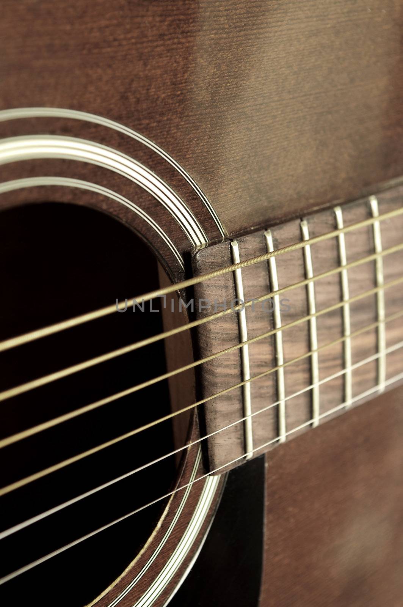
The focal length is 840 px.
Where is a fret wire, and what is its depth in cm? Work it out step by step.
Pixel: (243, 357)
Opposite edges: (234, 240), (249, 459)
Apparent size = √((249 − 234)² + (459 − 240)²) = 220 px
Actual size ≈ 5.5 cm
Distance = focal length × actual size ÷ apparent size = 840 × 5.5 ÷ 220 = 21.0 cm
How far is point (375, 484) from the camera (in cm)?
25.8
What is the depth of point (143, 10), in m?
0.184
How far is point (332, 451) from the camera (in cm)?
24.4
